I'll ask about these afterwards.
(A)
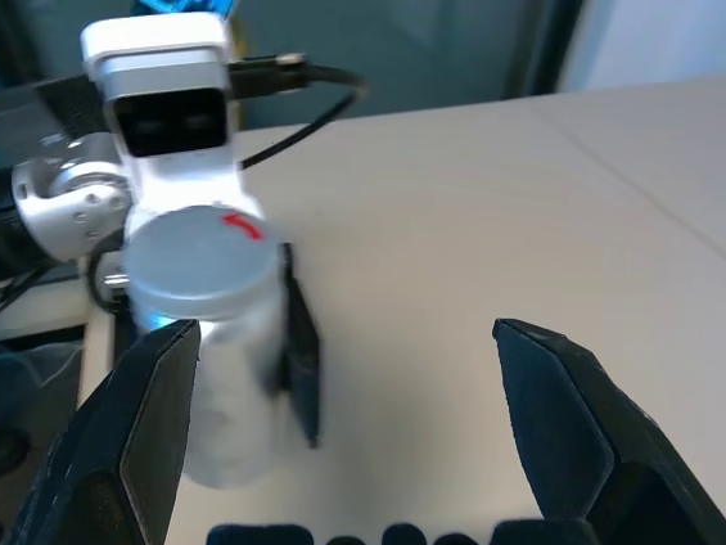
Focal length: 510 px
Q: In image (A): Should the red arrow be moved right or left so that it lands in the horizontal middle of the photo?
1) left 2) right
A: 2
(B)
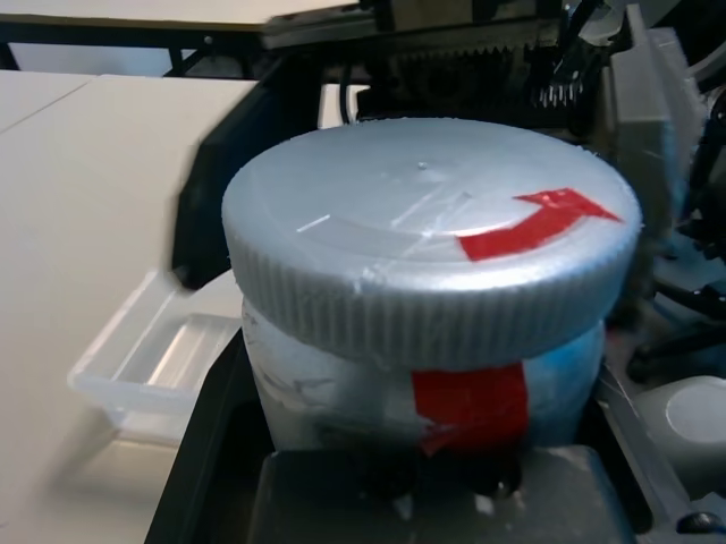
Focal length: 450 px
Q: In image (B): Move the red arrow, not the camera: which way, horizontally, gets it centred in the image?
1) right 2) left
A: 2
